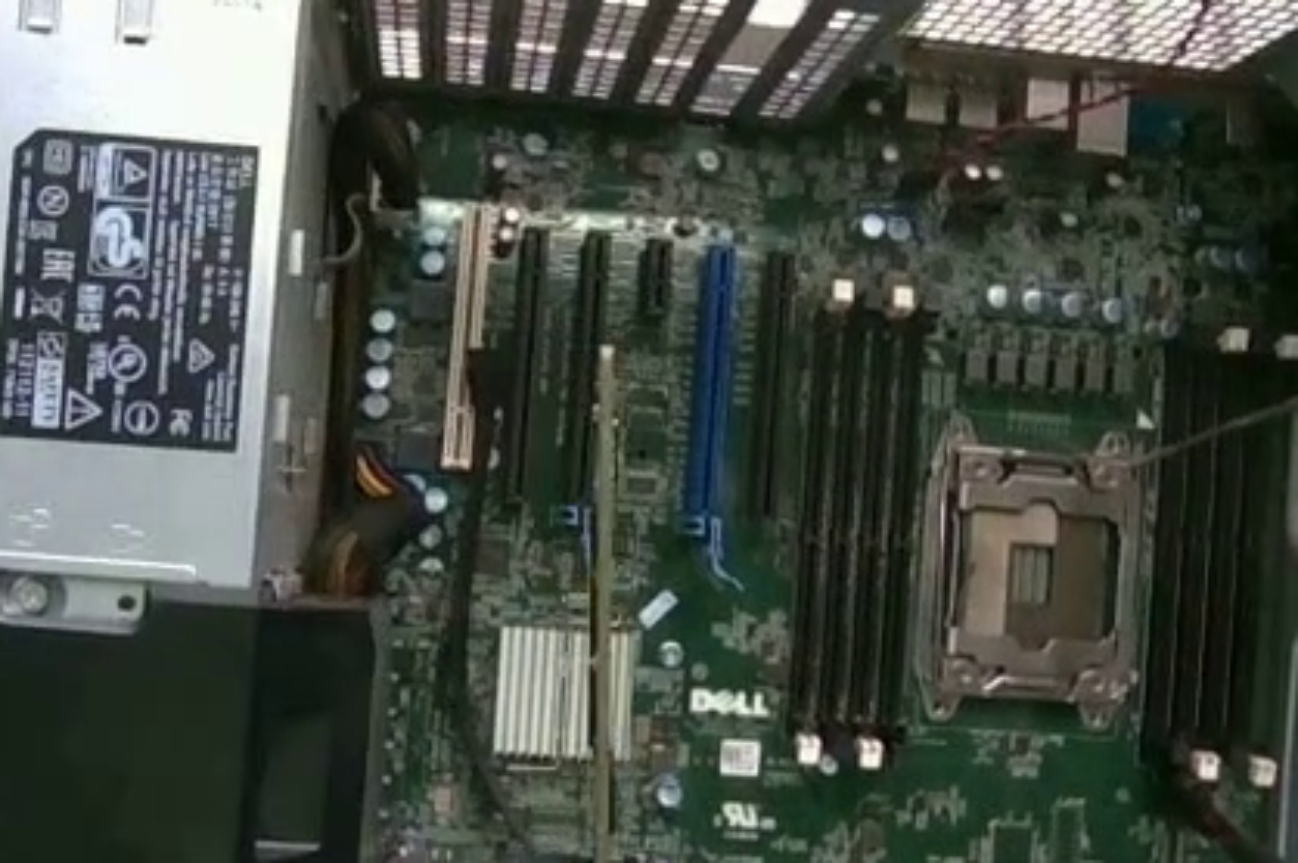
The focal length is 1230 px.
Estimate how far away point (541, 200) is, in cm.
40.8
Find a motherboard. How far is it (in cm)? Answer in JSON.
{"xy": [886, 324], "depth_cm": 40.9}
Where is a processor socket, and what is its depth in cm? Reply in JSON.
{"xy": [1032, 532], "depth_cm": 41.3}
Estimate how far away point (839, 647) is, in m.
0.407
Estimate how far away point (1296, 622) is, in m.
0.415
